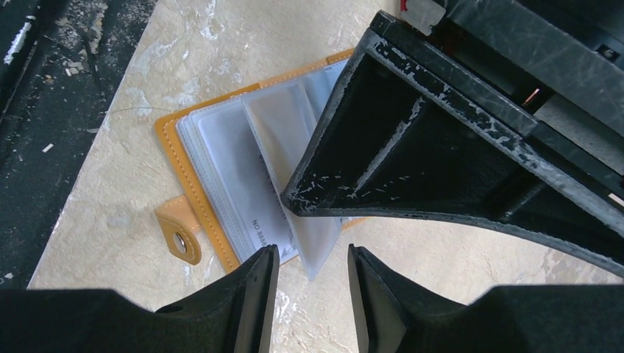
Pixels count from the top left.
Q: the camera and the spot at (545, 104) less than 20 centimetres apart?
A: Yes
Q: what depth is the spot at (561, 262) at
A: 33.3 centimetres
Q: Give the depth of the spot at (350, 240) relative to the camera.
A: 21.6 centimetres
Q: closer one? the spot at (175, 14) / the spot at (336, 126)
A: The spot at (336, 126)
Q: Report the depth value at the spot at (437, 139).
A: 9.6 centimetres
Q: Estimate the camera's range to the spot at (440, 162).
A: 9.9 centimetres
